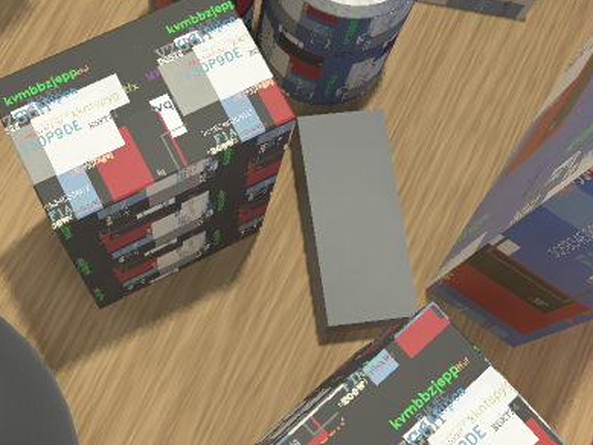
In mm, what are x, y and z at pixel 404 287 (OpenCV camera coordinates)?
(54, 33, 456)

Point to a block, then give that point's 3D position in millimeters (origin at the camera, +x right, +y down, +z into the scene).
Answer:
[352, 221], at (29, 0, 462)

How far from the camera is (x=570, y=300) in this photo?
0.389 meters

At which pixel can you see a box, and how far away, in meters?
[150,142], 0.318 meters

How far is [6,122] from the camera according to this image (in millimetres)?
314

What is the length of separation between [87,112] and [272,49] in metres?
0.174

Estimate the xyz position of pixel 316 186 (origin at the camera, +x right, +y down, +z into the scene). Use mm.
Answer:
(10, -18, 464)

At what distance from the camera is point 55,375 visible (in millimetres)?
454

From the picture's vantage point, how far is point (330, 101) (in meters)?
0.499

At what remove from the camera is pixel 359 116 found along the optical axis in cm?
47.7

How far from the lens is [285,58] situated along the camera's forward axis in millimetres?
466

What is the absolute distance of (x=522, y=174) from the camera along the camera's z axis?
42.4 cm

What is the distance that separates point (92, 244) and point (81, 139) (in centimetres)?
4.9

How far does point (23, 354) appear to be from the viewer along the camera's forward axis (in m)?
0.440
